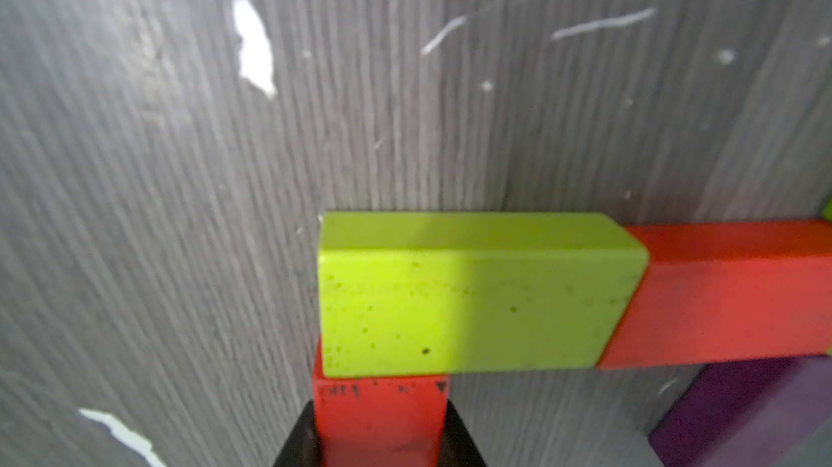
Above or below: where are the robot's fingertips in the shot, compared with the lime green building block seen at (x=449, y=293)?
below

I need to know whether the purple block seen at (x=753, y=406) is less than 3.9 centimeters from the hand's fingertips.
no

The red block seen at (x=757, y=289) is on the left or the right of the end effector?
right

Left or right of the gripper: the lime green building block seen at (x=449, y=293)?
right

